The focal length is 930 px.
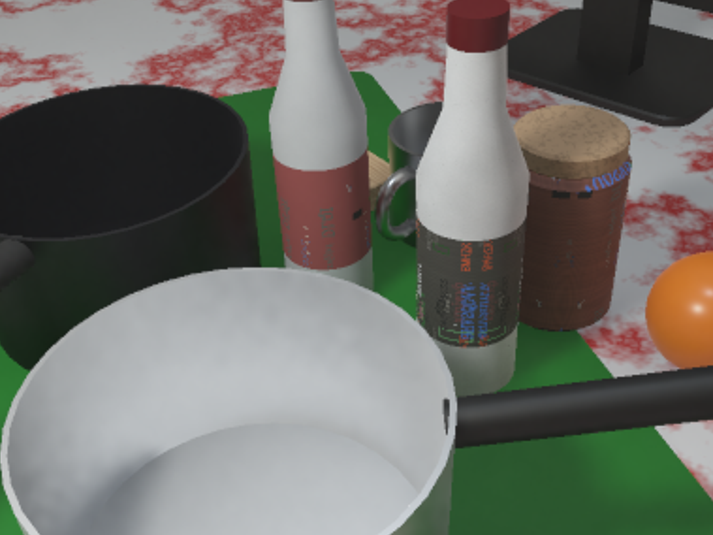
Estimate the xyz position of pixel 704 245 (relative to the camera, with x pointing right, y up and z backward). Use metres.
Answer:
(0.246, 0.015, -0.683)

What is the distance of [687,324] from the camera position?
21.29 inches

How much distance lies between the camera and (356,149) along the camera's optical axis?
57.0cm

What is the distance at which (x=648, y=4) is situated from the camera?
856 millimetres

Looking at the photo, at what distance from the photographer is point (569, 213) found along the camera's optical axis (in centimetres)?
55.2

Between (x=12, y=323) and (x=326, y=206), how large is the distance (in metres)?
0.21

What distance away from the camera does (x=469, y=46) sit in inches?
17.77

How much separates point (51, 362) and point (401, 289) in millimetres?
280

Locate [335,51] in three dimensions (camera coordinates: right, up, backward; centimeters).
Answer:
(-1.2, 12.5, -54.4)

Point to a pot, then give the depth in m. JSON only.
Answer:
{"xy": [63, 193], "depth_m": 0.704}

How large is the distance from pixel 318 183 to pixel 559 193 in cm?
14.2

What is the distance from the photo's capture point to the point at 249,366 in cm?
52.5

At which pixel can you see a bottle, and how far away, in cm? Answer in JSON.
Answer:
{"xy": [473, 206], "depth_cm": 48.7}

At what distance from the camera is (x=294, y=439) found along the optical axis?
540mm

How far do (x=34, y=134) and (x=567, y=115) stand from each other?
373 mm

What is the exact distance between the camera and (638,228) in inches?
27.69
